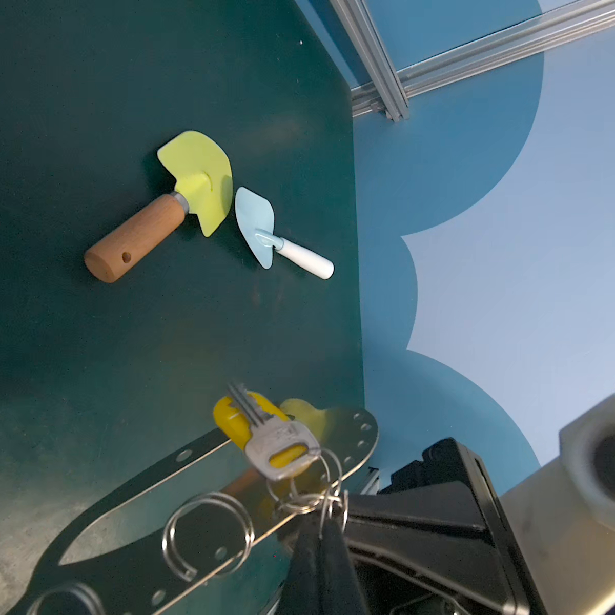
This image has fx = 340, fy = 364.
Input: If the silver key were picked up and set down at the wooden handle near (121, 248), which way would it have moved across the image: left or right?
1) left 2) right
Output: 1
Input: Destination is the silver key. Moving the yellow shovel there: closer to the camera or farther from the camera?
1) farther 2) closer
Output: 2
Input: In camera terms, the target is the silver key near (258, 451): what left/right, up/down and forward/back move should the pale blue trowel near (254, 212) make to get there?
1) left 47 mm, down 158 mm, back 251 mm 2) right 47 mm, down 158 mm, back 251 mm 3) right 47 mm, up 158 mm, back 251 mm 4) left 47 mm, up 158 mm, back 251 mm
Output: 2
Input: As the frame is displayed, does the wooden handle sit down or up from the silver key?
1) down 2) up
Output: 2
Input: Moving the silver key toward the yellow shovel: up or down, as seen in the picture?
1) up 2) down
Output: 1
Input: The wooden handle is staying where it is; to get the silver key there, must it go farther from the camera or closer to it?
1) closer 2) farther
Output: 2
